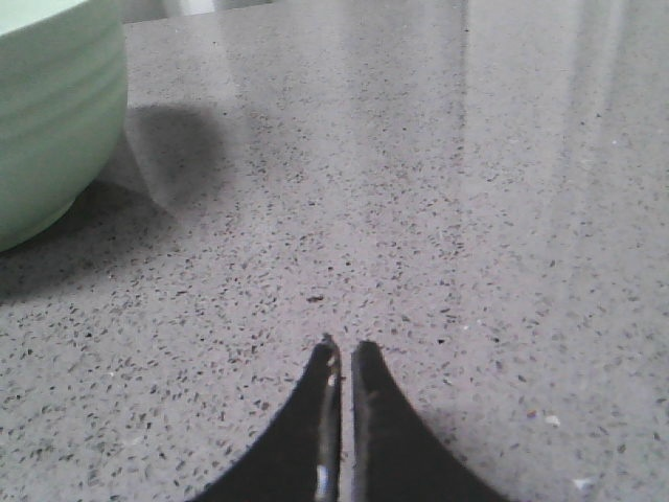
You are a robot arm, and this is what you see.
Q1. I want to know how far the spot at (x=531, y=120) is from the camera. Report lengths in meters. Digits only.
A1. 0.289

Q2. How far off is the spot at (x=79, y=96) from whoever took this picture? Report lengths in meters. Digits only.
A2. 0.206

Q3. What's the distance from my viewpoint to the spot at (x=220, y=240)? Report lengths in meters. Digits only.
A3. 0.233

